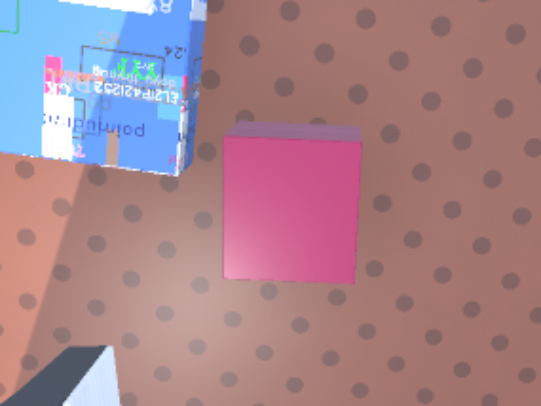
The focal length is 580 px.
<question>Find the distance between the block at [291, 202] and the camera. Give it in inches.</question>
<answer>8.2 in</answer>
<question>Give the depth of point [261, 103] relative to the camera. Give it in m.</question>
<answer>0.232 m</answer>
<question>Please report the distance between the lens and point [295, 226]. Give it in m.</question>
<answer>0.211 m</answer>
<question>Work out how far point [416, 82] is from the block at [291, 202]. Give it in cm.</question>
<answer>7.0 cm</answer>
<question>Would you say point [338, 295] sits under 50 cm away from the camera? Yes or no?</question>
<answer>yes</answer>
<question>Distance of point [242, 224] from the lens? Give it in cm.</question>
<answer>21.3 cm</answer>
